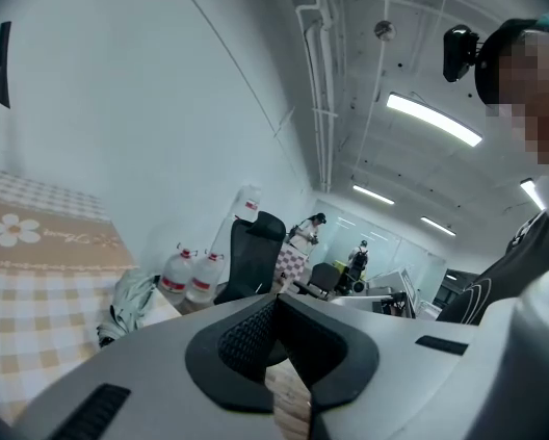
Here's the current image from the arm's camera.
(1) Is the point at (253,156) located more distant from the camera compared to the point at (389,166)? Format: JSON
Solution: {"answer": false}
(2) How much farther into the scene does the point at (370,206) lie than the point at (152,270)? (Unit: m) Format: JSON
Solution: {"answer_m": 3.49}
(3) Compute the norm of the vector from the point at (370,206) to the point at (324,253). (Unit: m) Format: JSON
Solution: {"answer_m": 2.19}
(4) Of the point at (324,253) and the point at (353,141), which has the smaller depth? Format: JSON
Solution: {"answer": "point at (353,141)"}
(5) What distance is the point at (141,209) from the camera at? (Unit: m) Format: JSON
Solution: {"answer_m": 0.95}
